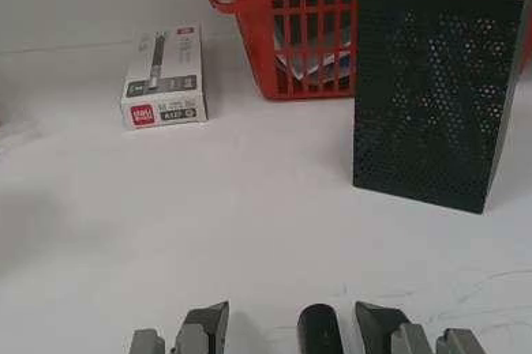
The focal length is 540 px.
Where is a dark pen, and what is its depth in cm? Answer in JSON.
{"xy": [315, 335], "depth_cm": 20.2}
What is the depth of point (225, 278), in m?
0.252
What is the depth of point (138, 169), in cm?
33.4
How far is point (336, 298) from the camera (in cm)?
23.7
